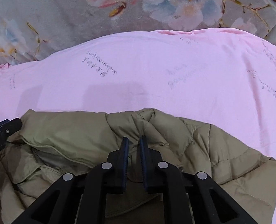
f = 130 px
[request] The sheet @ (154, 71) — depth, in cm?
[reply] Approximately 19.4 cm.
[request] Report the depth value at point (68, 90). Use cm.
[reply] About 20.4 cm from the camera.
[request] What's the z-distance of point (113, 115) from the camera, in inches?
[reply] Roughly 5.3 in.
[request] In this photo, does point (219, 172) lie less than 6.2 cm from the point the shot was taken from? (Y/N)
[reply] N
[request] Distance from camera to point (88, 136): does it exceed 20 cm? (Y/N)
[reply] N
